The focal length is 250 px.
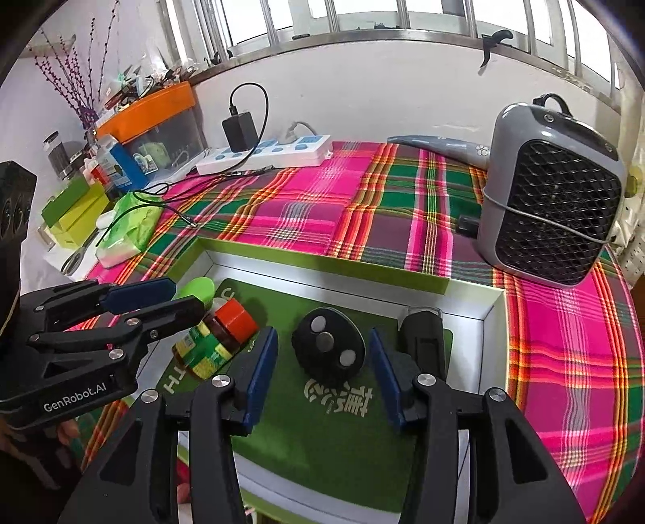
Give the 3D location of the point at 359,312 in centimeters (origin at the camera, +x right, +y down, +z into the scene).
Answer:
(2.6, 2.8, 16.4)

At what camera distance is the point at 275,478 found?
10.0 centimetres

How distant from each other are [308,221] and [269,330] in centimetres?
15.0

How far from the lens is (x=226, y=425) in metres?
0.063

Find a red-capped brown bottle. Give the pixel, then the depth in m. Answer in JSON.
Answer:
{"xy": [214, 346], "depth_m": 0.136}

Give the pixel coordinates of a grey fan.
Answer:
[552, 201]

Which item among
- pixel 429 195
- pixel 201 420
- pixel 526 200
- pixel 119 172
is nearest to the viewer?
pixel 201 420

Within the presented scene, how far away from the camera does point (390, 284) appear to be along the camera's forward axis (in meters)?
0.150

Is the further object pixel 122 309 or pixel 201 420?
pixel 122 309

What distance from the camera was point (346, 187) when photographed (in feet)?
0.930

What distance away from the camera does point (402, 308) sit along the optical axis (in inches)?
6.22

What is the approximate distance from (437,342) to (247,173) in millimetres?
364

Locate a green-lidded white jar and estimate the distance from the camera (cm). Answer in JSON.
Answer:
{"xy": [198, 287], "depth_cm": 16.3}

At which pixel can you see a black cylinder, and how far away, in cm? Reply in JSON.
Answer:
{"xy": [423, 343], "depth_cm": 12.0}

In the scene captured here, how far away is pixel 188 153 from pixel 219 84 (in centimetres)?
19.8

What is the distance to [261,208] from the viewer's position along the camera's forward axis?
268mm

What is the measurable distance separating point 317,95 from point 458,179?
357mm

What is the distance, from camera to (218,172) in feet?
1.280

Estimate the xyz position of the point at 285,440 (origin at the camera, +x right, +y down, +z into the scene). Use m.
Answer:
(-0.020, 0.096, 0.115)

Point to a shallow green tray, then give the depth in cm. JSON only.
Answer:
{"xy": [322, 263], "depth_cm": 16.3}

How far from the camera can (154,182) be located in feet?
1.612
